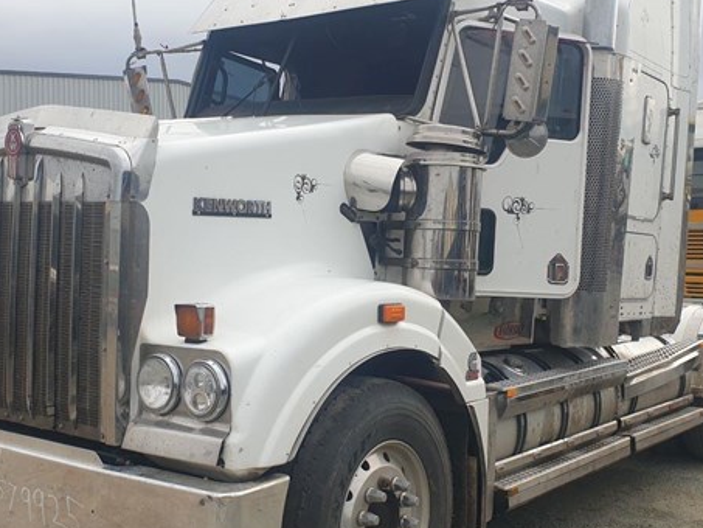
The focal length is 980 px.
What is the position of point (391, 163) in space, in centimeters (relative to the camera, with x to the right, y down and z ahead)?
(18, -44, 427)

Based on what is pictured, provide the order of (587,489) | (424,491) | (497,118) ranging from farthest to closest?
(587,489) → (497,118) → (424,491)

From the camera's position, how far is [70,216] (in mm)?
3668

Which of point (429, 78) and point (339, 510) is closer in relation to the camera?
point (339, 510)

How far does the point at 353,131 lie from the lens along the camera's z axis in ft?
14.3

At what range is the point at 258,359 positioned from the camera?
332cm

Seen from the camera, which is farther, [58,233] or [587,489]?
[587,489]

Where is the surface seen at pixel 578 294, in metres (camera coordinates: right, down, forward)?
(1.29, 0.17, 5.55)

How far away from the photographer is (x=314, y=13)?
5077mm

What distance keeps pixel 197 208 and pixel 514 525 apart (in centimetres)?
309

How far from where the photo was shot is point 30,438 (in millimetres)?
3771

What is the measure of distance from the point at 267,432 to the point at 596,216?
286 cm

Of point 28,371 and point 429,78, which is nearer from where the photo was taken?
point 28,371

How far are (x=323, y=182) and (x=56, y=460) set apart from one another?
5.23 feet

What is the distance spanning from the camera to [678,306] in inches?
278

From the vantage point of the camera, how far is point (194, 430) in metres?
3.31

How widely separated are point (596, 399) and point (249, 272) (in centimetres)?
274

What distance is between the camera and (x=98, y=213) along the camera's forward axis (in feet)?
11.7

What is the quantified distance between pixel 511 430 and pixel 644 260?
195 centimetres

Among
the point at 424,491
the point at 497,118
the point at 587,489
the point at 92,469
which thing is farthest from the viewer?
the point at 587,489

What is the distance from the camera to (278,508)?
328 cm

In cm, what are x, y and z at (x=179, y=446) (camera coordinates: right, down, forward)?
(-58, 61, 329)

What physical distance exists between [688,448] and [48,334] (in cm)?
550
